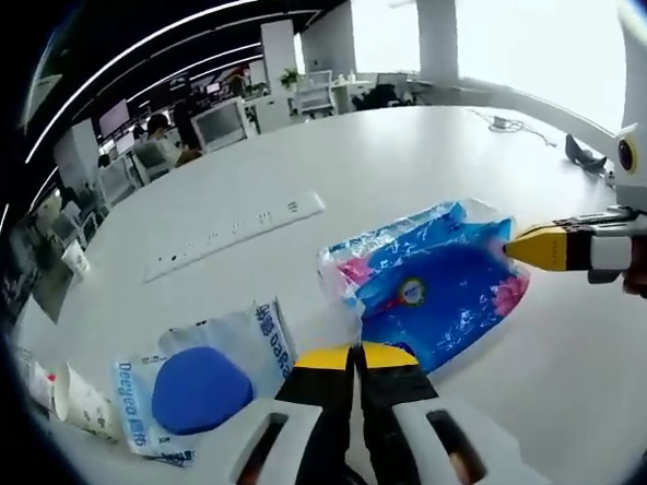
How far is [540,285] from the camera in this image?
15.9 centimetres

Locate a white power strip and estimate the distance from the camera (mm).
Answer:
(234,235), 308 mm

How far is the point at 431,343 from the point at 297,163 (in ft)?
1.399

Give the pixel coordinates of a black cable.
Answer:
(502,123)

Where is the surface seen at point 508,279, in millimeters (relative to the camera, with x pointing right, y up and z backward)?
(134, -27, -128)

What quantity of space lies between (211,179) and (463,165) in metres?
0.556

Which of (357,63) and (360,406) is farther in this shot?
(357,63)

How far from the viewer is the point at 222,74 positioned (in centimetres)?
354.8

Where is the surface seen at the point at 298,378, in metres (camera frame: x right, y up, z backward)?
(-0.010, -0.050, -0.075)

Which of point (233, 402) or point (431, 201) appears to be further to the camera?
point (431, 201)

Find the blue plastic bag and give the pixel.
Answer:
[436, 282]

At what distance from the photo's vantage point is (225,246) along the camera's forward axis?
294 mm

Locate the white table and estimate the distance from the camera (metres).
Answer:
(338, 156), 0.454 metres

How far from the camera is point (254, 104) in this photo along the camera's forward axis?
2.356 metres

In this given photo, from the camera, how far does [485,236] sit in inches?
5.29

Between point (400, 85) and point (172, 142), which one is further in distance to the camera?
point (400, 85)

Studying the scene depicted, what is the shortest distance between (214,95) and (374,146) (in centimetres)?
499.5

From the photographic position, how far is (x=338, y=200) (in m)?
0.326

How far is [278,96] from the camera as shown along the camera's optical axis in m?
2.413

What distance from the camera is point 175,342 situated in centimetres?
17.5

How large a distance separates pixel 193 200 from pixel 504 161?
68.1 centimetres
